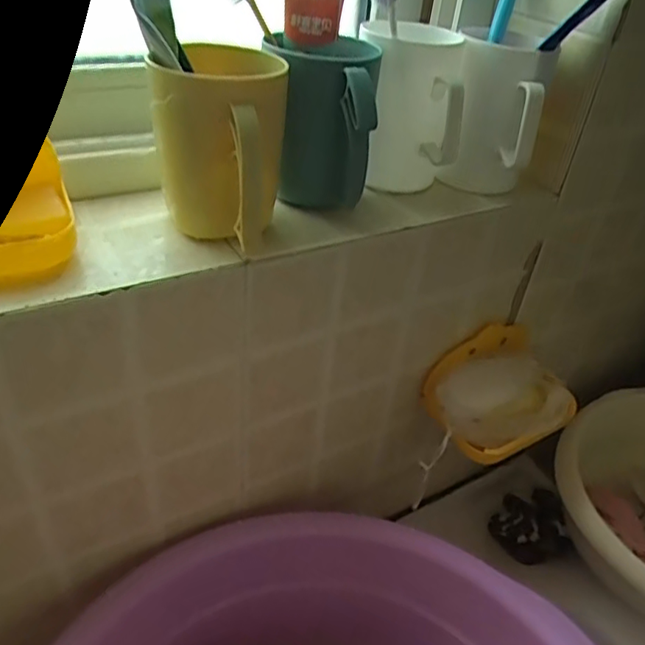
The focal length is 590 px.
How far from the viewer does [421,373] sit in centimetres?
54.9

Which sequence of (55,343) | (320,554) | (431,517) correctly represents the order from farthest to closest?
(431,517), (320,554), (55,343)

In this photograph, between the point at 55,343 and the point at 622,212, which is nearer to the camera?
the point at 55,343

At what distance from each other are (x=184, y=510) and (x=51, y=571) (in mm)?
103

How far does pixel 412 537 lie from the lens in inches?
19.79

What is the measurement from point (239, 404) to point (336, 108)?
0.225 meters

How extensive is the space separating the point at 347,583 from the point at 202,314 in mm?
294

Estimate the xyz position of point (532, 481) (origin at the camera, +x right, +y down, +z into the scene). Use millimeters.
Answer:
(262, 199, 730)

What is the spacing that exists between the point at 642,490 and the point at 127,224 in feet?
2.105

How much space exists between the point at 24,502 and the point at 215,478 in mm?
145

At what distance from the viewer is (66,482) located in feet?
1.309

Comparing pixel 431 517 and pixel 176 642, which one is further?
pixel 431 517

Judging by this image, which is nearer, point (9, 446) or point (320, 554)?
point (9, 446)

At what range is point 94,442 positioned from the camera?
1.295 feet

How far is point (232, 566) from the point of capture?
1.638ft

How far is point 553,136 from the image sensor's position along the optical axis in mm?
498

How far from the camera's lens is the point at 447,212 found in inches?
18.08

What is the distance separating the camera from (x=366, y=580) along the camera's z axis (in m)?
0.516

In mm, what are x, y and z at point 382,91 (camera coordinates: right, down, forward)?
(47, -180, 456)

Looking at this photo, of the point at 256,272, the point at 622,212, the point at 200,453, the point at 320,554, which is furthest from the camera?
the point at 622,212

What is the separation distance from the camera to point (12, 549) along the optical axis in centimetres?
40.4

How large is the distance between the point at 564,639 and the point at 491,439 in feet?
0.533

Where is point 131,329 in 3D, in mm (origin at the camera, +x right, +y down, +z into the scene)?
(-116, 4, 355)
